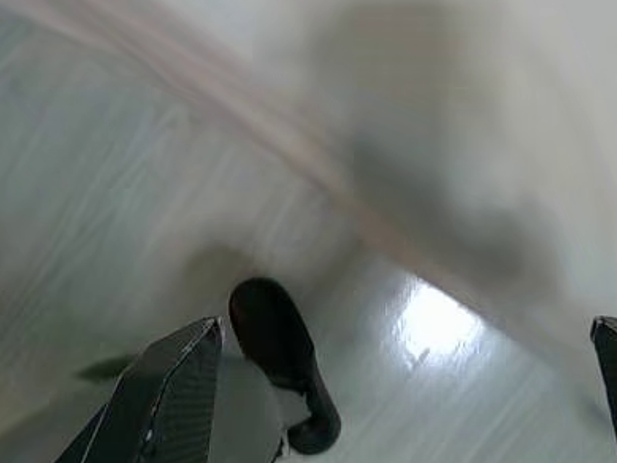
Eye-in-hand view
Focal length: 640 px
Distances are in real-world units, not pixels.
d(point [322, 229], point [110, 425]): 23.8 inches
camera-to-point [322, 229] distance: 26.9 inches
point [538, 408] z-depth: 25.9 inches
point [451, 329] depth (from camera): 26.2 inches
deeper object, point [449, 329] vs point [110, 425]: point [449, 329]
